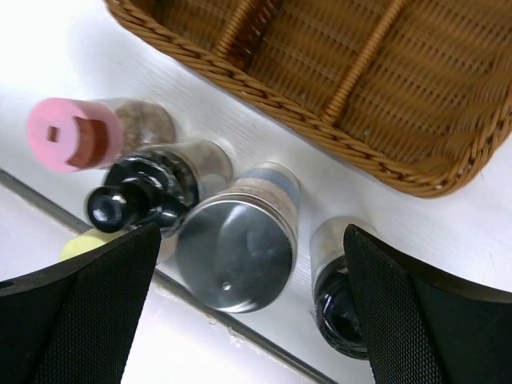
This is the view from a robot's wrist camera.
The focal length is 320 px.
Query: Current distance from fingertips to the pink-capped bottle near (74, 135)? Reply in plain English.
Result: From the end effector fingertips to the pink-capped bottle it is 12.8 cm.
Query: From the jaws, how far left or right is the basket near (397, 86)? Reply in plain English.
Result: The TCP must translate sideways to align with the basket, by 11.2 cm to the right.
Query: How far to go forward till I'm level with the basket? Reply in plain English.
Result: In the gripper's forward direction, the gap from the tips to the basket measures 14.4 cm.
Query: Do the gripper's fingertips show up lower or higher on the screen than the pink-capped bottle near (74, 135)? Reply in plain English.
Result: In the frame, the gripper's fingertips appear lower than the pink-capped bottle near (74, 135).
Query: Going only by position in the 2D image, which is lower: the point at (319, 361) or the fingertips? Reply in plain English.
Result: The point at (319, 361) is lower in the 2D image.
